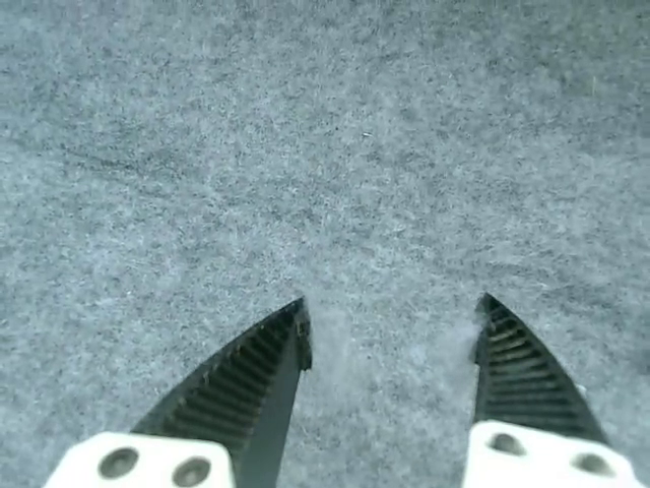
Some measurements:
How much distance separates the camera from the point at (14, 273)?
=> 17.3 cm.
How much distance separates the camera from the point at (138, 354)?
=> 16.6 cm.
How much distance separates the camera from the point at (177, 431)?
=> 8.2 cm.
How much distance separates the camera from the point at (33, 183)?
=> 18.1 cm.
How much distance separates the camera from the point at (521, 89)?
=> 19.6 cm.
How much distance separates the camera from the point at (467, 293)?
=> 17.5 cm.
